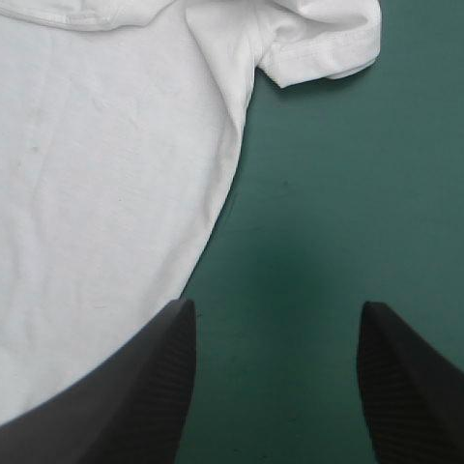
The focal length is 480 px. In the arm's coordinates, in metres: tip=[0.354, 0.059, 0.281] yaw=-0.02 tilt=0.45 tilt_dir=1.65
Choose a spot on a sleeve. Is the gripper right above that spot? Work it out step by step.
Sleeve: at (312, 39)
Going straight down, the gripper lands at: (286, 282)
Gap right in the picture ≈ 0.015 m
Gap up in the picture ≈ 0.156 m
Picture right, in the arm's axes = (cos(yaw), sin(yaw)) = (cos(-0.02), sin(-0.02)) = (1.000, -0.020)
Picture up, in the arm's axes = (-sin(yaw), cos(yaw)) = (0.020, 1.000)
Move = gap right × picture right + gap up × picture up = 0.015 × (1.000, -0.020) + 0.156 × (0.020, 1.000) = (0.018, 0.156) m
New position = tip + move = (0.354, 0.059) + (0.018, 0.156) = (0.372, 0.215) m
Length of the move = √(0.018² + 0.156²) = 0.157 m
Lined up (within 0.02 m)? 0.157 ≥ 0.02, so no
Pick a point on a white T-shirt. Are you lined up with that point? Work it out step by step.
White T-shirt: at (105, 105)
Going straight down, the gripper lands at: (286, 282)
Gap right in the picture ≈ -0.123 m
Gap up in the picture ≈ 0.117 m
Picture right, in the arm's axes = (cos(yaw), sin(yaw)) = (cos(-0.02), sin(-0.02)) = (1.000, -0.020)
Picture up, in the arm's axes = (-sin(yaw), cos(yaw)) = (0.020, 1.000)
Move = gap right × picture right + gap up × picture up = -0.123 × (1.000, -0.020) + 0.117 × (0.020, 1.000) = (-0.121, 0.119) m
New position = tip + move = (0.354, 0.059) + (-0.121, 0.119) = (0.233, 0.178) m
Length of the move = √((-0.121)² + 0.119²) = 0.170 m
Lined up (within 0.02 m)? 0.170 ≥ 0.02, so no
